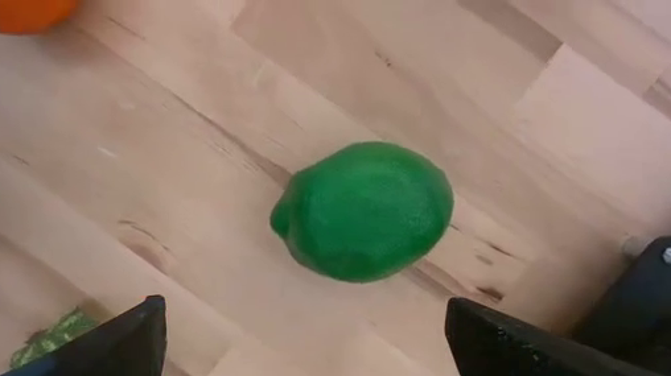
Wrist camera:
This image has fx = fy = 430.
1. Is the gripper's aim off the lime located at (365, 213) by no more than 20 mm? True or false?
false
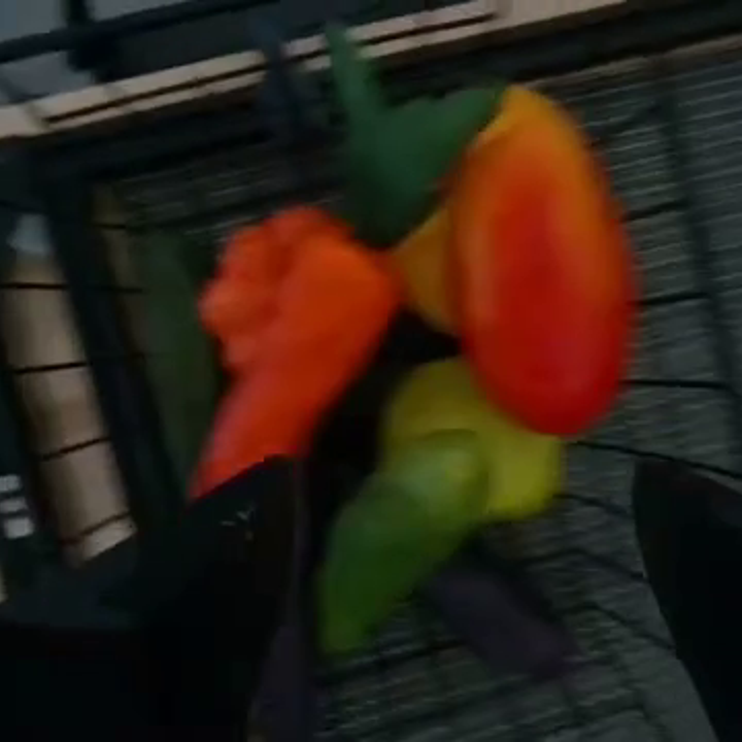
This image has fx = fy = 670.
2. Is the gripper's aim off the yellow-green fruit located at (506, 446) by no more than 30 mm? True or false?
false
